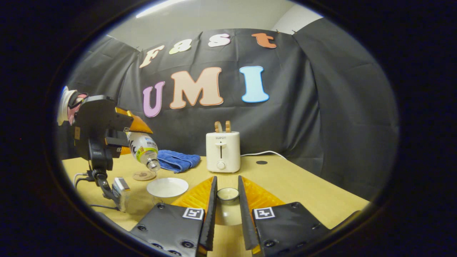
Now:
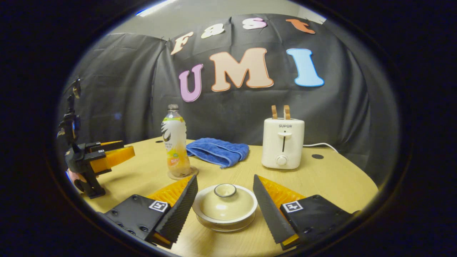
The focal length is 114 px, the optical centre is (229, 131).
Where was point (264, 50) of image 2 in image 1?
[219, 69]
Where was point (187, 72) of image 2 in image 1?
[150, 88]
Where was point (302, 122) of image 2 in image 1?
[237, 133]
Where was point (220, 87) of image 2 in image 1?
[177, 105]
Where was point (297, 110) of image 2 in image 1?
[243, 124]
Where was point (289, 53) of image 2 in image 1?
[242, 71]
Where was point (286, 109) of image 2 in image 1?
[227, 124]
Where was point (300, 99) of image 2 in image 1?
[246, 114]
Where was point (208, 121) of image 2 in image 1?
[166, 135]
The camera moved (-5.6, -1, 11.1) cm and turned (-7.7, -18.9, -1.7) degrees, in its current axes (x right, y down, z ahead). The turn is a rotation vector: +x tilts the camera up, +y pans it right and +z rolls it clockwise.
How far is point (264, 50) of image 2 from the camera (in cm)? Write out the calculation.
Match in image 1: (219, 69)
Lens distortion: too large to triangulate
Depth by eye: about 55.6 cm
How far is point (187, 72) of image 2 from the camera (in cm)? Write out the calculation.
Match in image 1: (150, 88)
Lens distortion: too large to triangulate
Depth by eye: about 83.5 cm
